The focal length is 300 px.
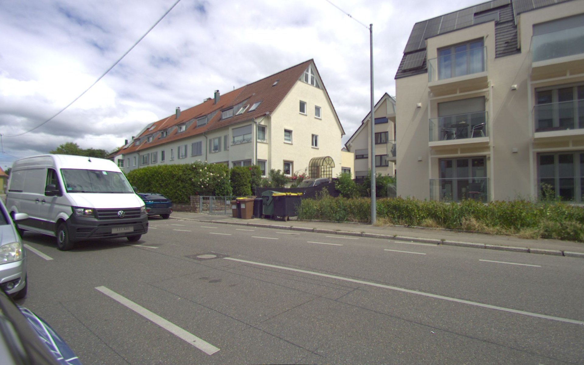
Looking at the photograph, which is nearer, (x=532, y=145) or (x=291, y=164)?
(x=532, y=145)

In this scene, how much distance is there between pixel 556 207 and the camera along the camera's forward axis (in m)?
9.35

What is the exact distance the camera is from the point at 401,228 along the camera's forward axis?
37.5 feet

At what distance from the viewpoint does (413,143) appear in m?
15.9

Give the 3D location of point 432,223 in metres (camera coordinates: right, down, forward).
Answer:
(5.27, 1.48, 11.06)

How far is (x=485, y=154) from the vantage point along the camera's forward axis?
1410 centimetres

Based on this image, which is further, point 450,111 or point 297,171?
point 297,171

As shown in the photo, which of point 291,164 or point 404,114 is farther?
point 291,164

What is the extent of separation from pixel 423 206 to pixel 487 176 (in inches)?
192

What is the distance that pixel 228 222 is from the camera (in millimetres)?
14908

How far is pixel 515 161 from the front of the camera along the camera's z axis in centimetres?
1338

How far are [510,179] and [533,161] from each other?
128 cm

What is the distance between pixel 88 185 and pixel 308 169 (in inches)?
844

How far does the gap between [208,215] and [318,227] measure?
30.6 feet

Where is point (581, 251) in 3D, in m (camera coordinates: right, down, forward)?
(7.06, 1.64, 7.30)

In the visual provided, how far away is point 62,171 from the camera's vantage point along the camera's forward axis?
8.75 m

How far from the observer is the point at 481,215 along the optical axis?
34.4ft

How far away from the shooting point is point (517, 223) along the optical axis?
9835mm

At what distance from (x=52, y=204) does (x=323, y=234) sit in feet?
27.4

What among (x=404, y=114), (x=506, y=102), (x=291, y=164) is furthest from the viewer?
(x=291, y=164)

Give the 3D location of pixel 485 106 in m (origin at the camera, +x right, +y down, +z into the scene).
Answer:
(9.26, -3.39, 14.21)

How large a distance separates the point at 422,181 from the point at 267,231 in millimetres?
8634

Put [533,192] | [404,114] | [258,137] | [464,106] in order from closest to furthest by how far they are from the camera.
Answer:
[533,192] < [464,106] < [404,114] < [258,137]
